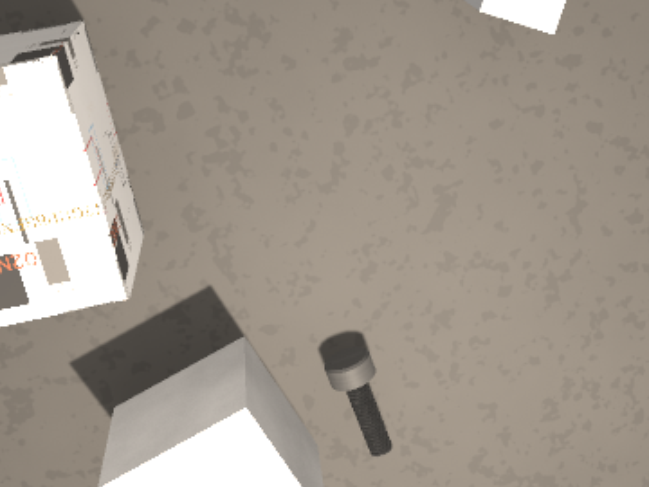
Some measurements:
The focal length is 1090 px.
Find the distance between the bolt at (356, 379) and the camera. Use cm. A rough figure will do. The image puts the bolt at (356, 379) at a depth of 43cm.
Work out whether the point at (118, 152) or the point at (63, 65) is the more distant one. Between the point at (118, 152) and the point at (63, 65), the object deeper in the scene is the point at (118, 152).
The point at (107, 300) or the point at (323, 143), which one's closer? Between the point at (107, 300) and the point at (323, 143), the nearer to the camera turns out to be the point at (107, 300).
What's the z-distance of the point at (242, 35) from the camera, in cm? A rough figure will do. In camera coordinates, the point at (242, 35) has a depth of 40cm.
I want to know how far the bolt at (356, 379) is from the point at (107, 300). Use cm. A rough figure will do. Taking depth into account, the bolt at (356, 379) and the point at (107, 300) are 11cm apart.
